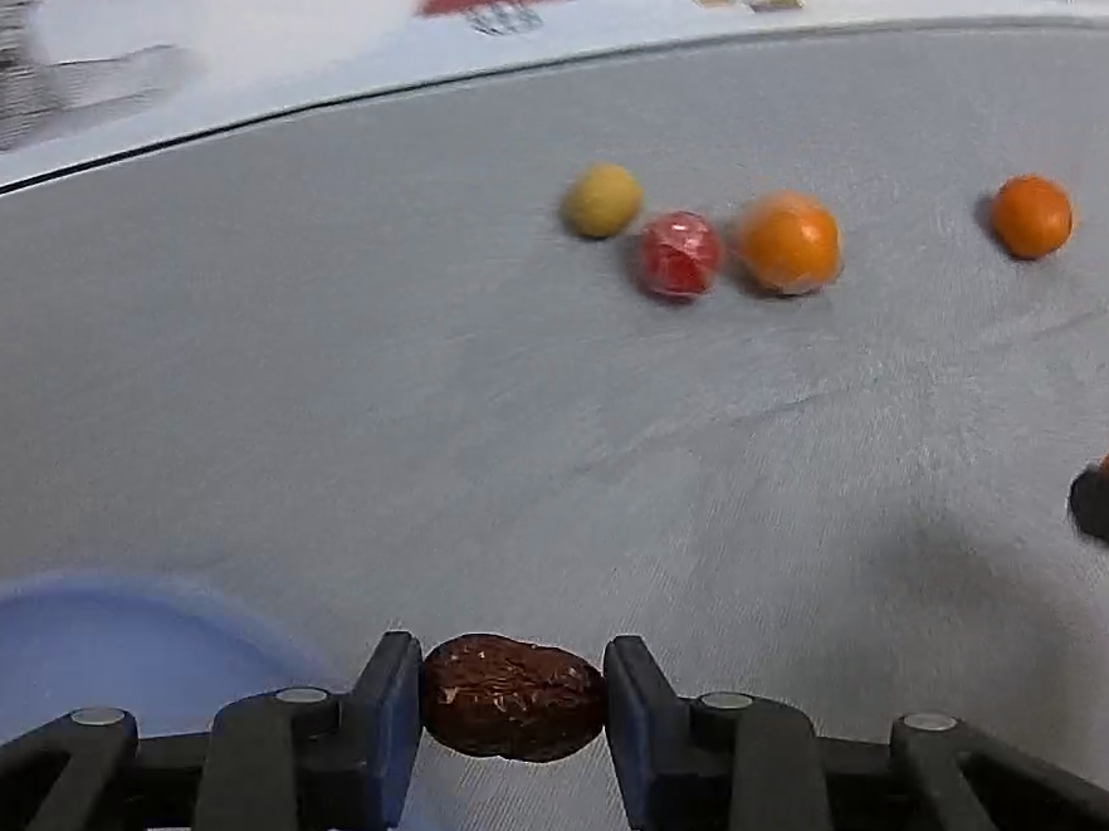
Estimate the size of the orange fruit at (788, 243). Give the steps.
Actual size ~ 3.8 cm
Edge pixels: (788, 192), (788, 294)
Apparent size = 294 - 192 = 102 px
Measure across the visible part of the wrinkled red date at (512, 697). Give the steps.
Actual size ~ 1.8 cm
Edge pixels: (507, 757), (518, 641)
Apparent size = sqrt((518 - 507)**2 + (757 - 641)**2) = 117 px
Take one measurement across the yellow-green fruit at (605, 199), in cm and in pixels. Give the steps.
Actual size ~ 3.0 cm
Edge pixels: (574, 231), (630, 175)
Apparent size = sqrt((630 - 574)**2 + (231 - 175)**2) = 79 px
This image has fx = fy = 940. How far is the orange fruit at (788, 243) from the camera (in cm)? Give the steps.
Distance from the camera = focal length * actual size / apparent size = 940 * 3.8 / 102 = 35.0 cm
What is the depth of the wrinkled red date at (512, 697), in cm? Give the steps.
Distance from the camera = focal length * actual size / apparent size = 940 * 1.8 / 117 = 14.5 cm
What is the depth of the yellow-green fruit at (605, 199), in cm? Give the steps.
Distance from the camera = focal length * actual size / apparent size = 940 * 3.0 / 79 = 35.7 cm
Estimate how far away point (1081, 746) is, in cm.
24.2
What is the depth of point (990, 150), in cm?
39.6
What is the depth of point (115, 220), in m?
0.352
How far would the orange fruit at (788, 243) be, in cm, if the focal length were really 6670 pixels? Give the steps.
Distance from the camera = focal length * actual size / apparent size = 6670 * 3.8 / 102 = 248.5 cm
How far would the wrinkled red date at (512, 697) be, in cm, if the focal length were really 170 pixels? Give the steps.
Distance from the camera = focal length * actual size / apparent size = 170 * 1.8 / 117 = 2.6 cm
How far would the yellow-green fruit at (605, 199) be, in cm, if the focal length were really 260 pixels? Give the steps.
Distance from the camera = focal length * actual size / apparent size = 260 * 3.0 / 79 = 9.9 cm
